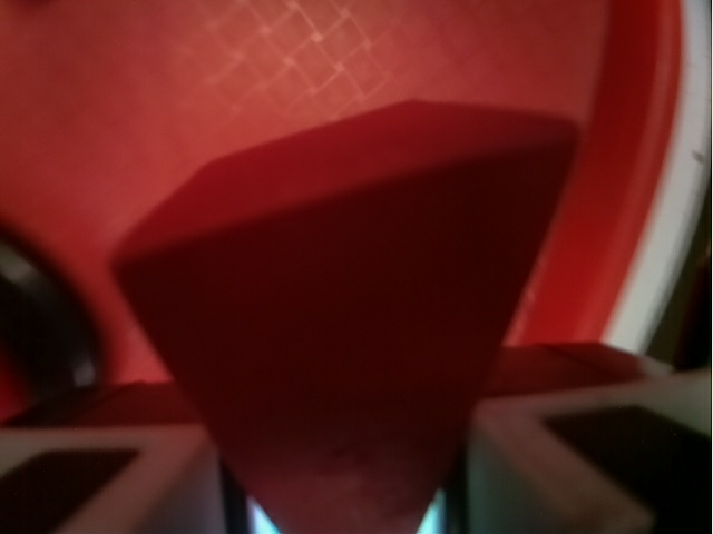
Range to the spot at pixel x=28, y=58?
Approximately 7.7 centimetres.
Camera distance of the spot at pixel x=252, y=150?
Approximately 9.1 centimetres.
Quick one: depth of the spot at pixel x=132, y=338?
Approximately 10.6 centimetres.
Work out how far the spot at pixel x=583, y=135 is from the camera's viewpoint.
Approximately 9.8 centimetres.
